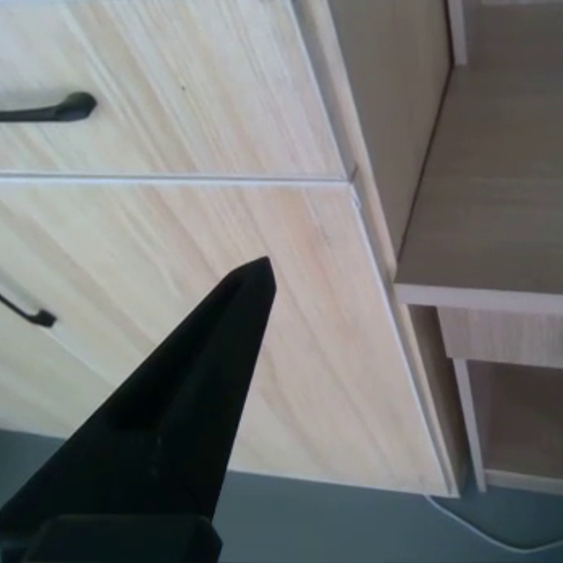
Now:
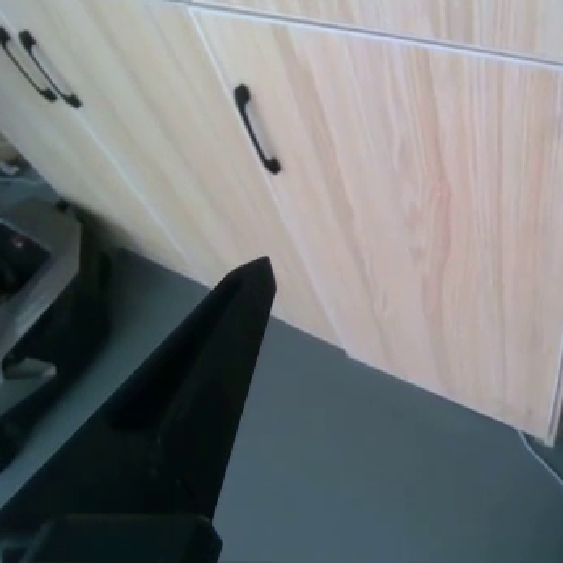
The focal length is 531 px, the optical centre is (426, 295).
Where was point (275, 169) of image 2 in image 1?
[47, 321]
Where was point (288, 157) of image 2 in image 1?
[57, 307]
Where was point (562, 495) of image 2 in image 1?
[480, 545]
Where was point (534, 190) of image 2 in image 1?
[329, 295]
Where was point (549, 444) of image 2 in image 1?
[453, 495]
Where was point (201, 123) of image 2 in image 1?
out of view
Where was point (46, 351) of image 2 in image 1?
out of view
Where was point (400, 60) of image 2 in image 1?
[128, 199]
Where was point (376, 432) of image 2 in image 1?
[274, 540]
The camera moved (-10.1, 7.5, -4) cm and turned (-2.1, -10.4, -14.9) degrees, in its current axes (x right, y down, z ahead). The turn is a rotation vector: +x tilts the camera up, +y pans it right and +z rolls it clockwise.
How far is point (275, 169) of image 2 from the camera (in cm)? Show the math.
In image 1: (47, 321)
Lens distortion: small
Corrected for the turn = (47, 321) rotated by (2.1, 10.4, 14.9) degrees = (183, 223)
Disparity in x = 183 - 275 = -92 px
Pixels from centre = 183 - 426 = -243 px
Depth = (focal length · move right - pixels from centre · move ahead) / disparity = (531 · (-10.1) - (-243) · (-4)) / (-92) = (-5363.1 - 972) / (-92) = -6335.1 / (-92) = 68.9 cm
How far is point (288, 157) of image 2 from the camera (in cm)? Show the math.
In image 1: (57, 307)
Lens distortion: small
Corrected for the turn = (57, 307) rotated by (2.1, 10.4, 14.9) degrees = (194, 213)
Disparity in x = 194 - 288 = -94 px
Pixels from centre = 194 - 426 = -232 px
Depth = (focal length · move right - pixels from centre · move ahead) / disparity = (531 · (-10.1) - (-232) · (-4)) / (-94) = (-5363.1 - 928) / (-94) = -6291.1 / (-94) = 66.9 cm
